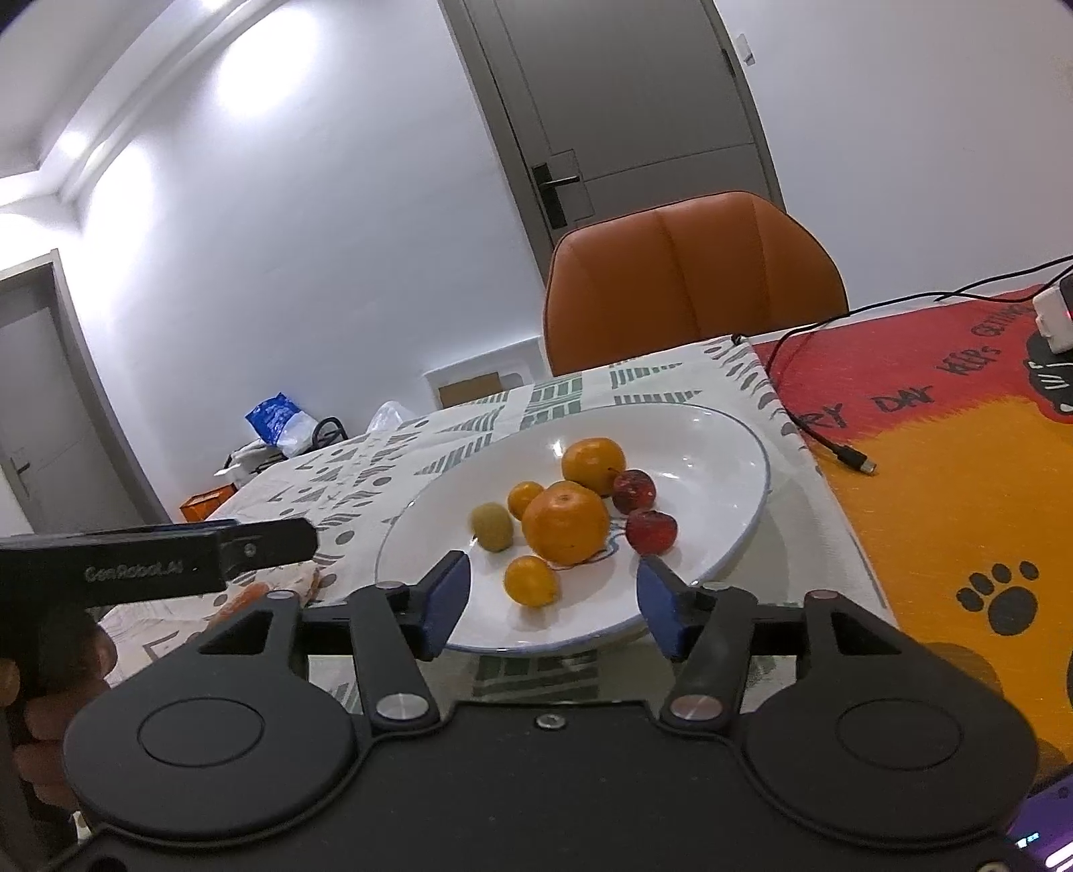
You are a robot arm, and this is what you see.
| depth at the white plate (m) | 0.267 |
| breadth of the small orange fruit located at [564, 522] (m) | 0.042 |
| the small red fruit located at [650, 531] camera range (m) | 0.230 |
